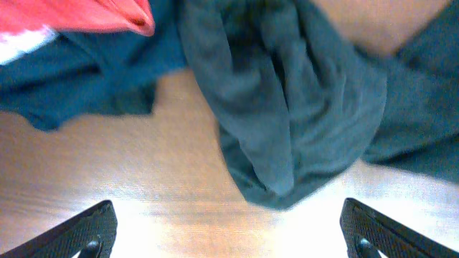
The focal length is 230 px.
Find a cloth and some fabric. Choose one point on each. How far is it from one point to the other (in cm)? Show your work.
Cloth: pixel (75, 78), depth ≈ 23.3 cm
Fabric: pixel (82, 15), depth ≈ 19.3 cm
Offset in the image plane ≈ 5.4 cm
Depth offset = 23.3 - 19.3 = 4.0 cm
Straight-line distance = sqrt(offset in the image plane^2 + depth offset^2) = sqrt(5.4^2 + 4.0^2) = 6.7 cm
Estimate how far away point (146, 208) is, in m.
0.322
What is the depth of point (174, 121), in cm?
30.4
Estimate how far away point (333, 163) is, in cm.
28.5
